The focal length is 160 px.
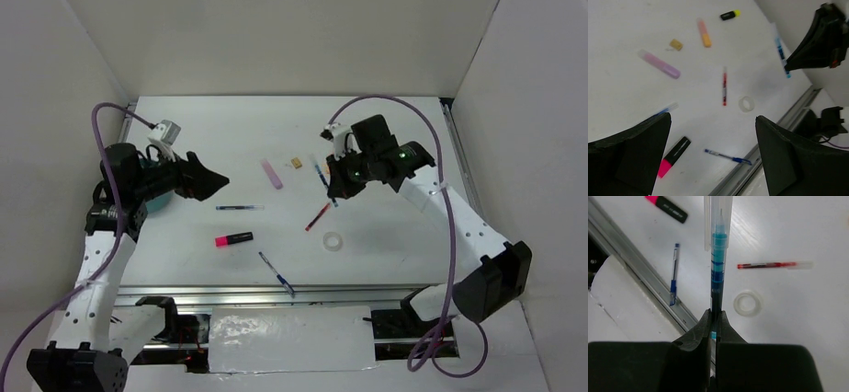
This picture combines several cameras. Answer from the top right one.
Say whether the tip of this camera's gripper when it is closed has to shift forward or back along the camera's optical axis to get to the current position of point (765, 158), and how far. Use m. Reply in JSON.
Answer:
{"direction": "back", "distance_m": 0.032}

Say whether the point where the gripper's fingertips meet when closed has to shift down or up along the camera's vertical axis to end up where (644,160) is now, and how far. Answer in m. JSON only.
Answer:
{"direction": "down", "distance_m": 0.022}

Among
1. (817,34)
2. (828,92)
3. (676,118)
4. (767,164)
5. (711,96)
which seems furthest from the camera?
(828,92)

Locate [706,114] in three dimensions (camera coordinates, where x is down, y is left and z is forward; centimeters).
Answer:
(4.4, 3.3, 45.9)

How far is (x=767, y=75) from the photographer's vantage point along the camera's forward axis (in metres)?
0.642

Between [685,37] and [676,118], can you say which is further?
[685,37]

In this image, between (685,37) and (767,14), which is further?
(767,14)

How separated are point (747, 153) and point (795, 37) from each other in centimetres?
63.0

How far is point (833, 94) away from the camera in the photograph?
0.779 metres

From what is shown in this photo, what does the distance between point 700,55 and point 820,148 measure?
48.8cm

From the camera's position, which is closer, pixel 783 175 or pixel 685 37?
pixel 783 175

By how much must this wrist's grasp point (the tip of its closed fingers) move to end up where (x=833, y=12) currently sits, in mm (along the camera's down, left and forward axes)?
(-160, -198, 114)

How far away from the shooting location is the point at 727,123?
0.479 metres

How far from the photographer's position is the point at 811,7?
2.233 feet

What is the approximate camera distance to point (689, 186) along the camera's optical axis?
37.4cm

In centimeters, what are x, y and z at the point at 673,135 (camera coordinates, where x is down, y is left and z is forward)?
(9.0, 11.2, 39.7)

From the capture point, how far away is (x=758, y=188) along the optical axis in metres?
0.448

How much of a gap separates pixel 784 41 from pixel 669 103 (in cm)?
68.2

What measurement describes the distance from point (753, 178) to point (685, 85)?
32.8cm

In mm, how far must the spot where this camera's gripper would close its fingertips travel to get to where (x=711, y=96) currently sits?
337

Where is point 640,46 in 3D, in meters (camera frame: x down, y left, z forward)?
(-0.147, 0.214, 0.437)

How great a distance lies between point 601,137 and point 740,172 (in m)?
0.347

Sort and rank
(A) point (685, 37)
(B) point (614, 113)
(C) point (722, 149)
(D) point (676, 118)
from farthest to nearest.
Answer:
(A) point (685, 37) → (C) point (722, 149) → (D) point (676, 118) → (B) point (614, 113)

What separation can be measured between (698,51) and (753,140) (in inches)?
13.21

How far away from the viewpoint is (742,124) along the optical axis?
50.5 centimetres

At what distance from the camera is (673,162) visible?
0.361m

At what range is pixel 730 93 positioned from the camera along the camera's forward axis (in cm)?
52.4
